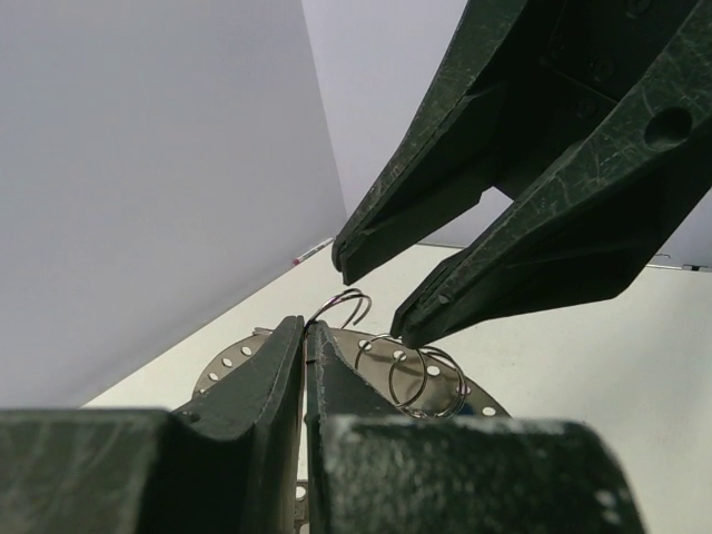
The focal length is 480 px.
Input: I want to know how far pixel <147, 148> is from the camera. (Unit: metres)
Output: 0.728 m
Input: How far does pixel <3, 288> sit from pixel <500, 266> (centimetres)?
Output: 68.8 cm
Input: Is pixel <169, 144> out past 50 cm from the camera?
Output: yes
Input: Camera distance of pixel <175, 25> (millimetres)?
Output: 731 mm
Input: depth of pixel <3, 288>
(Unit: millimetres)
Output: 598 mm
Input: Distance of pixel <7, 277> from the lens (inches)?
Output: 23.6 in
